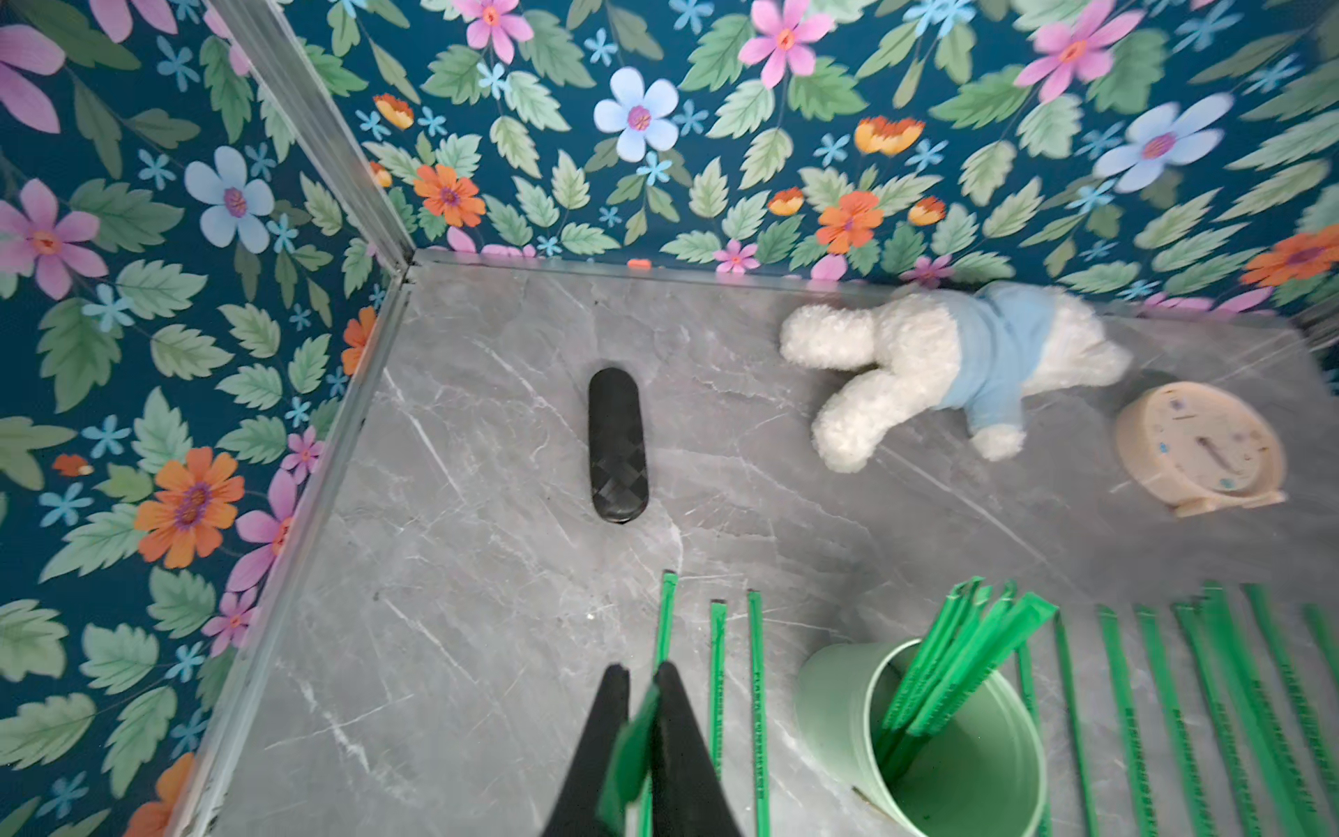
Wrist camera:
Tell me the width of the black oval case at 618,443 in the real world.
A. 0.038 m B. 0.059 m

B.

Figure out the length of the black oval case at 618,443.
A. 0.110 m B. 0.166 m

B.

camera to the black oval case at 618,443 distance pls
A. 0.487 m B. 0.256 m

A.

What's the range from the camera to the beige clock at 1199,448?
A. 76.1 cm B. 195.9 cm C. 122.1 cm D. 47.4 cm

D.

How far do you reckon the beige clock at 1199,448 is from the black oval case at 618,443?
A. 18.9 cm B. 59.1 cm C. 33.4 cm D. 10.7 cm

B.

